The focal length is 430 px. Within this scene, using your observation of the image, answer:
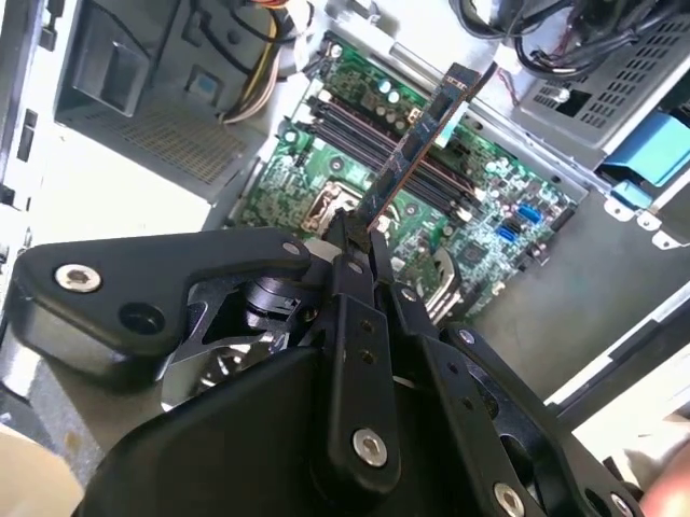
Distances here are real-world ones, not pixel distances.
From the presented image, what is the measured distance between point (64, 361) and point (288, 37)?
0.310m

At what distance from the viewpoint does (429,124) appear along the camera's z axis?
0.480 ft

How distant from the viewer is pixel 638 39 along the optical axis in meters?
0.229

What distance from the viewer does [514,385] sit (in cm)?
10.3

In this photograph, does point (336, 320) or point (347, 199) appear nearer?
point (336, 320)

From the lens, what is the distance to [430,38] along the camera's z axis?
320 mm

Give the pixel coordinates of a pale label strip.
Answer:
(450, 126)

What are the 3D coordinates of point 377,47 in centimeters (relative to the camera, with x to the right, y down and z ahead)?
(2.5, -15.6, 31.5)

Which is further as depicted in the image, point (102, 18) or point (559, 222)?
point (559, 222)

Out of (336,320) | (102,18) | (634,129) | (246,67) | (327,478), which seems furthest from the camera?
(246,67)

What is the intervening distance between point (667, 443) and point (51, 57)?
99.3 centimetres

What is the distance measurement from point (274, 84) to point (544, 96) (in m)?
0.199

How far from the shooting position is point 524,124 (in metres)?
0.313

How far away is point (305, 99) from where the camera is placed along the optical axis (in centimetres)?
32.5

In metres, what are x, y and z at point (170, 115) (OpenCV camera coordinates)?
(-0.116, -0.095, 0.284)

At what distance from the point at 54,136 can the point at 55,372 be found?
0.183m

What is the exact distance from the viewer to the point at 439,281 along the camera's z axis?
1.080 feet

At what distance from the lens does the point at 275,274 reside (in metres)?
0.106
